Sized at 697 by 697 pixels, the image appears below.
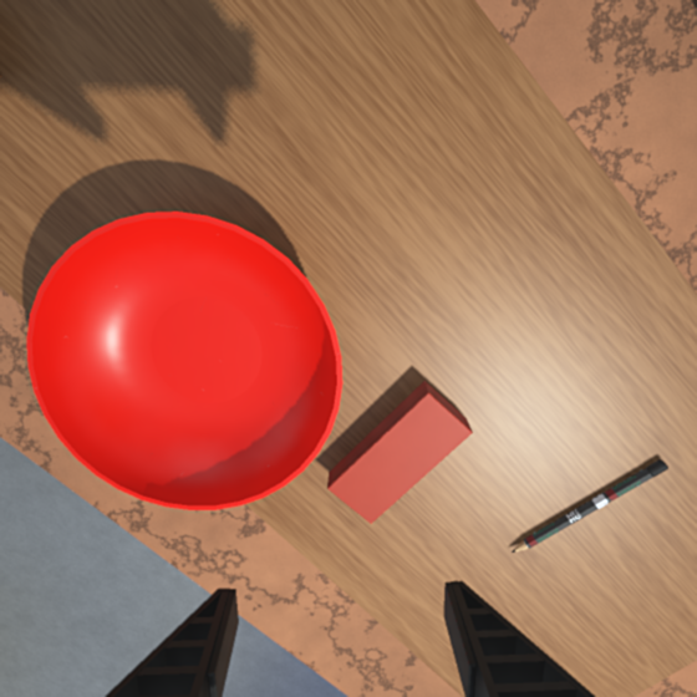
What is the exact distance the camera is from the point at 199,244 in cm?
30.1

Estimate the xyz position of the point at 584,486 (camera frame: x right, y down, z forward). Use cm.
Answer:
(16.3, 9.5, 36.2)

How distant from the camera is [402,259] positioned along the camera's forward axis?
0.319 metres

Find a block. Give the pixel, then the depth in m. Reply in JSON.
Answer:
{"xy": [398, 452], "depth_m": 0.334}

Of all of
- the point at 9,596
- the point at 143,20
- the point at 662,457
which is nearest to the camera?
the point at 143,20

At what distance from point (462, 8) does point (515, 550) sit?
344 millimetres

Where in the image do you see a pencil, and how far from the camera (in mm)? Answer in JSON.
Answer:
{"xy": [593, 504], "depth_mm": 359}

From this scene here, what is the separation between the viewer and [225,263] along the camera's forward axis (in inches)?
12.24

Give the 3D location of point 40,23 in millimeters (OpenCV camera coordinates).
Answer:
(-168, -177, 285)

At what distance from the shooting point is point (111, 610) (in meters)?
1.553

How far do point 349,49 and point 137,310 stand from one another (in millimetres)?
197

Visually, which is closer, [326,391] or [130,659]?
[326,391]

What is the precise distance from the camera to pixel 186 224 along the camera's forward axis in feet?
0.930

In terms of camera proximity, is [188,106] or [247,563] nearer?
[188,106]

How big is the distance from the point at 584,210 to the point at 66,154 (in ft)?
0.999

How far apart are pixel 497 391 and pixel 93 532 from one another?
147.3 centimetres

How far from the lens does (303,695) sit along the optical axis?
1.634m

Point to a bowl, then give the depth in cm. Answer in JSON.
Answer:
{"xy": [184, 361], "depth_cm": 33.8}

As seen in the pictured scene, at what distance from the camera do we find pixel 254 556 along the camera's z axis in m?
0.388

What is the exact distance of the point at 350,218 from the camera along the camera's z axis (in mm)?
312
